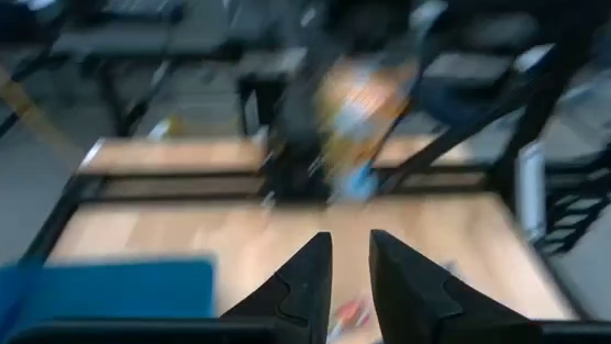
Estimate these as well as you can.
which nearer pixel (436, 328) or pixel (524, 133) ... pixel (436, 328)
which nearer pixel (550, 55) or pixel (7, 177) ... pixel (550, 55)
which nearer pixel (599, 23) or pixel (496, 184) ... pixel (599, 23)
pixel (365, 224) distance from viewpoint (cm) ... 56.8
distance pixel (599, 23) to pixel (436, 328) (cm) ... 54.5
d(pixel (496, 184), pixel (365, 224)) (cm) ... 26.1
